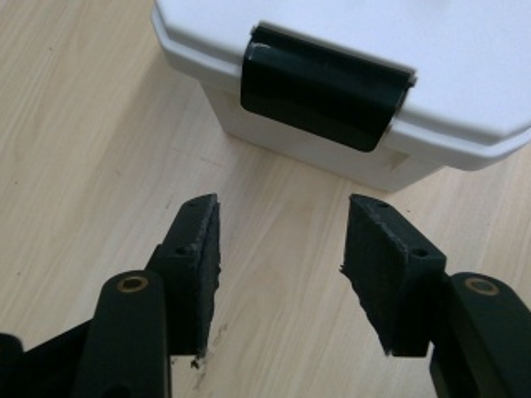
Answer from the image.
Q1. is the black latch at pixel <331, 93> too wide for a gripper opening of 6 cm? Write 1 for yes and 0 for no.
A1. 0

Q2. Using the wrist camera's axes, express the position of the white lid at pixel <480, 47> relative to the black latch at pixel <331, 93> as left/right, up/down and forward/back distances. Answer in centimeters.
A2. Right 6.0 cm / up 1.8 cm / back 0.4 cm.

